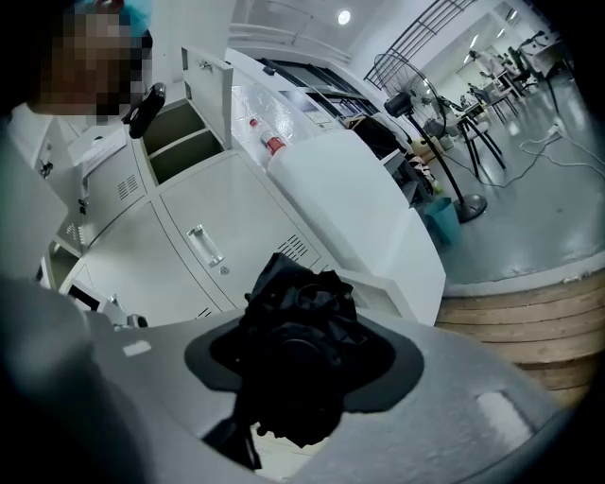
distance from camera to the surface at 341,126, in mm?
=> 1361mm.
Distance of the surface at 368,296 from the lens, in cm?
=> 25.0cm.
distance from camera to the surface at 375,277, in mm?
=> 215mm.
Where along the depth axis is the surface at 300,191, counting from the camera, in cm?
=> 38.8cm.
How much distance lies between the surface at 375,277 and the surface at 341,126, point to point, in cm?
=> 179.8cm.
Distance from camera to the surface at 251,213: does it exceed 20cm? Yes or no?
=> Yes.
